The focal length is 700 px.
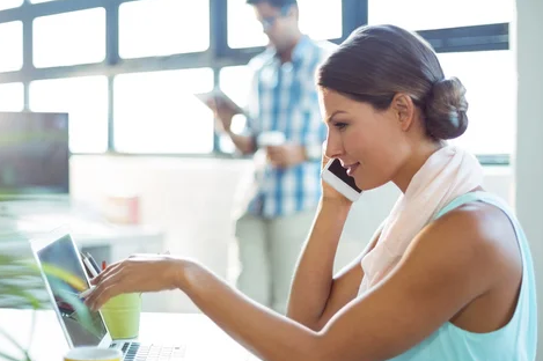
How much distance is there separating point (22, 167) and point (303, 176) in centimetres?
103

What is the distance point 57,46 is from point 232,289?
11.8 feet

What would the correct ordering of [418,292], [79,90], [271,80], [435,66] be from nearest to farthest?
[418,292], [435,66], [271,80], [79,90]

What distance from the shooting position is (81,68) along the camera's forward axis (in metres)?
4.00

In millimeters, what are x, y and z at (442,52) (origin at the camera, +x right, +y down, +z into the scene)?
(666, -498, 2709)

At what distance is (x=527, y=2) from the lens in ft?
6.99

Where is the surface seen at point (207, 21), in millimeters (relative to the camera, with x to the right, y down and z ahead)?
(-317, -794, 3515)

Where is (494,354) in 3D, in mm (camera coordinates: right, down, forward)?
(334, 260, 1037)

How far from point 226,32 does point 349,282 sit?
227 centimetres

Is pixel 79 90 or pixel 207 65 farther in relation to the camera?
pixel 79 90

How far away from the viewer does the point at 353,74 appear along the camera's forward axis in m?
1.13

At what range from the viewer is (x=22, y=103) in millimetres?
4376

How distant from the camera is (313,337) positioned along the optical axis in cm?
99

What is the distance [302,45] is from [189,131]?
1.22 m

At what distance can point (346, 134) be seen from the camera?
1.20 m

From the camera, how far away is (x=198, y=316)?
149 cm

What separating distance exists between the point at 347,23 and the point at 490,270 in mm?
2108

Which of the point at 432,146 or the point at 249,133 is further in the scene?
the point at 249,133

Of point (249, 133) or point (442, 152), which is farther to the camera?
point (249, 133)

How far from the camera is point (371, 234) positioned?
2736mm

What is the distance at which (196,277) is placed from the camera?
3.32 feet

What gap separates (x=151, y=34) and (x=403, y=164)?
2775 millimetres

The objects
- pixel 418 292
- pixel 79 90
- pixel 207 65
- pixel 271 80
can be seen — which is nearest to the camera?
pixel 418 292
